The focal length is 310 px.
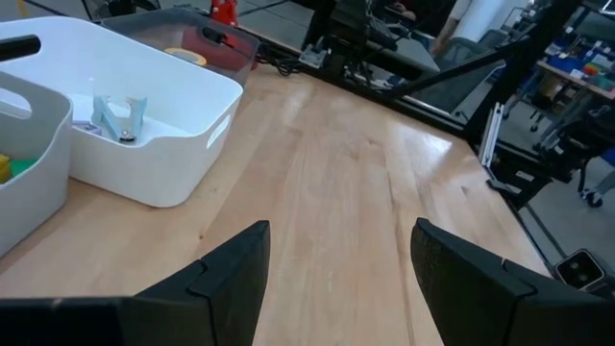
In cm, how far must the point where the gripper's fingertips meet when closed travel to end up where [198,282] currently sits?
5.6

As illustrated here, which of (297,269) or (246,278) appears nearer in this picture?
(246,278)

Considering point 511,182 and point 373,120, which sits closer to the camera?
point 373,120

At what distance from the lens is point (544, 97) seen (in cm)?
449.7

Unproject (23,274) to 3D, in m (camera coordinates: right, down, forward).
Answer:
(-0.178, 0.061, 0.191)

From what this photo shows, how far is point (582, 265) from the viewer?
1.227ft

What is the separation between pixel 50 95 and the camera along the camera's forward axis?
0.681ft

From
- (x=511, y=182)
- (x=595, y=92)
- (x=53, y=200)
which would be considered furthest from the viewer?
(x=595, y=92)

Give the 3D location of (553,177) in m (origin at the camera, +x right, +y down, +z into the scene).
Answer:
(0.596, 0.002, 0.755)

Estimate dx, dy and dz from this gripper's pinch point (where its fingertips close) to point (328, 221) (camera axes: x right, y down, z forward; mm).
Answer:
(9, 29, 223)

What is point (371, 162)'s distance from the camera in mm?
477

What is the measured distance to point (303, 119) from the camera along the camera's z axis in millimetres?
510

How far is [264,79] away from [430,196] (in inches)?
14.29

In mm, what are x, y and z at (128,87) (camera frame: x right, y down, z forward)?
(-200, -98, 341)

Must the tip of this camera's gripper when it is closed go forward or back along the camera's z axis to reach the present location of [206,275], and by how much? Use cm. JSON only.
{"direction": "back", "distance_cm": 4.2}

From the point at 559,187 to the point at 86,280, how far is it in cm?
425.6

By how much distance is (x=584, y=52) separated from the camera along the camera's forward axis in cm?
401.9

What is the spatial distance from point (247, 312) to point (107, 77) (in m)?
0.358

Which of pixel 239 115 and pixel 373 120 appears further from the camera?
pixel 373 120

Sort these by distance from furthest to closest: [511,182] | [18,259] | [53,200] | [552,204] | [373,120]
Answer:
[552,204], [511,182], [373,120], [53,200], [18,259]

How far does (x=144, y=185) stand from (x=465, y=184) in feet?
1.635

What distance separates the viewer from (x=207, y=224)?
27.2cm

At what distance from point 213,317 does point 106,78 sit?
0.369m

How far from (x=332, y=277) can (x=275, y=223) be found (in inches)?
2.94

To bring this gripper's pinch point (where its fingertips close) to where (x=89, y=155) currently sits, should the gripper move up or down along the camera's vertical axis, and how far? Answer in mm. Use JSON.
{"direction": "up", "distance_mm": 35}

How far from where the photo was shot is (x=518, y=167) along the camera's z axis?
751 mm

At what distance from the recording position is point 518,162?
744mm
